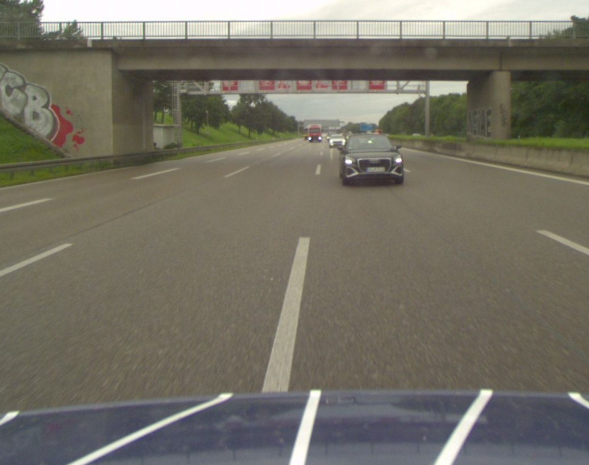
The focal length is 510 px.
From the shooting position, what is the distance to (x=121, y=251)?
7876mm

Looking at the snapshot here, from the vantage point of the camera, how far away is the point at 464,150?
2748 centimetres

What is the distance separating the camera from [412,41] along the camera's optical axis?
84.6 ft

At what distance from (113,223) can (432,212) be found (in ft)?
20.8

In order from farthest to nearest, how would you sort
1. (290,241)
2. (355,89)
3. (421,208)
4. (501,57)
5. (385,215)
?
(355,89) > (501,57) > (421,208) > (385,215) > (290,241)

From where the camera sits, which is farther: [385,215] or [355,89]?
[355,89]

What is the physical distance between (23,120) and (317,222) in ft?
83.5

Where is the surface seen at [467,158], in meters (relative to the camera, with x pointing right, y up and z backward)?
(9.14, 3.85, -25.81)

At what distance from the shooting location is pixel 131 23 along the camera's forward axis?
26720 millimetres

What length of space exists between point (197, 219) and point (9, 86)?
24049 mm

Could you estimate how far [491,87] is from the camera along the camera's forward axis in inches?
1087

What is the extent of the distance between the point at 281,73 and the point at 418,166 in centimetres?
1227

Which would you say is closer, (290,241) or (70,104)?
(290,241)

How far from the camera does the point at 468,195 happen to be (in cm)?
1236

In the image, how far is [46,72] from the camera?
1102 inches

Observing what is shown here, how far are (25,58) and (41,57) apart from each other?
131 centimetres

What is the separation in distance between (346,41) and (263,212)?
18.4 metres

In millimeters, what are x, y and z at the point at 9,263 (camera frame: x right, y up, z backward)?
(-3962, -378, -7481)

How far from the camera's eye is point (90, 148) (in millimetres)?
28695

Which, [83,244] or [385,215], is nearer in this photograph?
[83,244]

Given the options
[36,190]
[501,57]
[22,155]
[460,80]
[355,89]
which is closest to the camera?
[36,190]

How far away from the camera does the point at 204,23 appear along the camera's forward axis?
26.5m

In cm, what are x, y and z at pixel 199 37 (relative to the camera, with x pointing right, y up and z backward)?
(-524, 1073, -2668)
